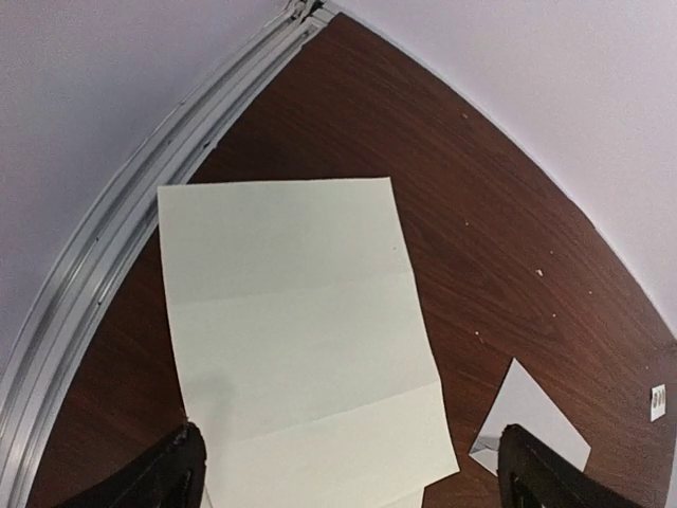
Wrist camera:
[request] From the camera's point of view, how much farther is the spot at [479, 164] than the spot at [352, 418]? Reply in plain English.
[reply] Along the optical axis, the spot at [479, 164] is offset behind the spot at [352, 418] by 0.15m.
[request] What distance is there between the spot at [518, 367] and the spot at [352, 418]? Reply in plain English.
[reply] The straight-line distance between the spot at [518, 367] and the spot at [352, 418] is 0.19m.
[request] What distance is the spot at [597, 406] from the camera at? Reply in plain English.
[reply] The spot at [597, 406] sits 0.39m from the camera.
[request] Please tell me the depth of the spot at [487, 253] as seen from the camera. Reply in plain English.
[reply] The depth of the spot at [487, 253] is 0.35m.
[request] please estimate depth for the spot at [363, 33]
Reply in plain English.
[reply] In camera coordinates, the spot at [363, 33] has a depth of 0.37m.
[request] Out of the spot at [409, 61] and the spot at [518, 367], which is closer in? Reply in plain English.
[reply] Of the spot at [518, 367] and the spot at [409, 61], the one nearer the lens is the spot at [518, 367].
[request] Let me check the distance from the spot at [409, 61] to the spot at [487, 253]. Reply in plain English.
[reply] Taking depth into account, the spot at [409, 61] and the spot at [487, 253] are 0.25m apart.
